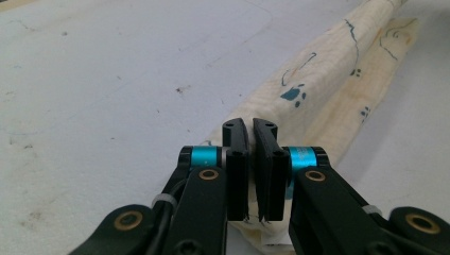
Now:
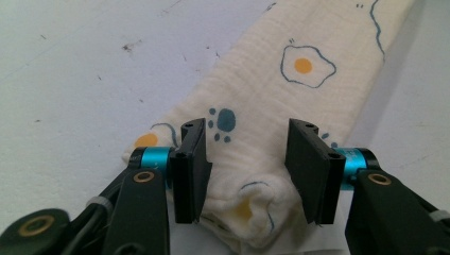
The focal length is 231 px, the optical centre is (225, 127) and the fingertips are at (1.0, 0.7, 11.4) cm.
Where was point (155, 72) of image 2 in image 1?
[200, 110]
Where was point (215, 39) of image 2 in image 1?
[246, 89]
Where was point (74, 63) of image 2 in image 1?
[140, 98]
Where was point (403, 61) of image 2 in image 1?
[394, 118]
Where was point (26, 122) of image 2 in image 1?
[104, 139]
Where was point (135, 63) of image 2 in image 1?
[185, 102]
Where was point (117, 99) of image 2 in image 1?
[170, 128]
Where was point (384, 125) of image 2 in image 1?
[375, 167]
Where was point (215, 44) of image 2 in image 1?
[246, 92]
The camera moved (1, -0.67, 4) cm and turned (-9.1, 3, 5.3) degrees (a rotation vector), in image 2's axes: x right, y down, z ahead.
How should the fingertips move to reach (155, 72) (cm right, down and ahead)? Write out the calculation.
In image 1: (200, 110)
Lens distortion: small
With the camera's turn undone = (200, 110) rotated by (9.1, -3, -5.3) degrees = (184, 75)
Parallax in x = 184 - 155 = 29 px
Pixels from centre = 184 - 225 = -41 px
Depth = (focal length · move right - pixels from centre · move ahead) / parallax = (231 · 1 - (-41) · 4) / 29 = (231 - (-164)) / 29 = 395 / 29 = 13.6 cm
Right of the camera = (x - centre x) · depth / focal length = (155 - 225) · 13.6 / 231 = -4.1 cm
Down from the camera = (y - centre y) · depth / focal length = (72 - 127) · 13.6 / 231 = -3.2 cm
From the fingertips = (right, down, depth) - fingertips = (-4.1, -3.2, 13.6) - (1.0, 0.7, 11.4) = (-5.1, -3.9, 2.2) cm
Between the fingers? no
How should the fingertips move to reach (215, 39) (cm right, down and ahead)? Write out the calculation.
In image 1: (246, 89)
Lens distortion: small
With the camera's turn undone = (246, 89) rotated by (9.1, -3, -5.3) degrees = (229, 49)
Parallax in x = 229 - 215 = 14 px
Pixels from centre = 229 - 225 = 4 px
Depth = (focal length · move right - pixels from centre · move ahead) / parallax = (231 · 1 - 4 · 4) / 14 = (231 - 16) / 14 = 215 / 14 = 15.4 cm
Right of the camera = (x - centre x) · depth / focal length = (215 - 225) · 15.4 / 231 = -0.7 cm
Down from the camera = (y - centre y) · depth / focal length = (39 - 127) · 15.4 / 231 = -5.9 cm
From the fingertips = (right, down, depth) - fingertips = (-0.7, -5.9, 15.4) - (1.0, 0.7, 11.4) = (-1.7, -6.6, 4.0) cm
Between the fingers? no
